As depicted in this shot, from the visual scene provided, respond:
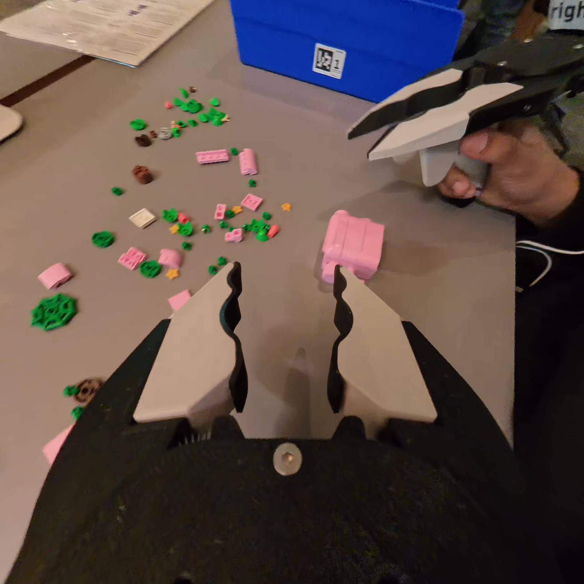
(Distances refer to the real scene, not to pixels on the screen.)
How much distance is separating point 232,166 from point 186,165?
0.163 ft

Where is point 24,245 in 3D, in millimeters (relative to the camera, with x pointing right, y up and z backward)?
(-229, 40, -210)

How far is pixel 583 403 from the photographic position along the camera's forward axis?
0.163 metres

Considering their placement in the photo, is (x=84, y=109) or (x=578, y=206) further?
(x=84, y=109)

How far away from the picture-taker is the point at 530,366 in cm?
20.0

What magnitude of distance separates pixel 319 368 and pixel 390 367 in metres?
0.120

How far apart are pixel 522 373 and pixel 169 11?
70.5cm

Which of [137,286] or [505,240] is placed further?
[505,240]

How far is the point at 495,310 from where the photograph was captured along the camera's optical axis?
225 millimetres

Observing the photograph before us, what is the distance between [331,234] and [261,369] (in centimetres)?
12.6

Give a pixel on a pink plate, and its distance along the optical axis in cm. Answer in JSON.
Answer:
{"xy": [212, 156], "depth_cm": 26.9}

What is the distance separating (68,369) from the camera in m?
0.173

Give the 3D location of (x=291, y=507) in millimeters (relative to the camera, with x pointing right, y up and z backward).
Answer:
(0, -38, -44)

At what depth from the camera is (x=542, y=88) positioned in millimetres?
156

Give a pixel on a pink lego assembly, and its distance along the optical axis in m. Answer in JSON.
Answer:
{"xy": [352, 245], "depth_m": 0.207}

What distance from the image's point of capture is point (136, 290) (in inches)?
7.97

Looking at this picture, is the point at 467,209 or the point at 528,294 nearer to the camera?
the point at 528,294

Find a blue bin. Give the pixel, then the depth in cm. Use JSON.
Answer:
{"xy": [344, 41], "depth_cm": 30.4}

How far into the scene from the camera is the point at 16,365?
0.560ft

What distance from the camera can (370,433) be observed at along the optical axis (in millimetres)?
67
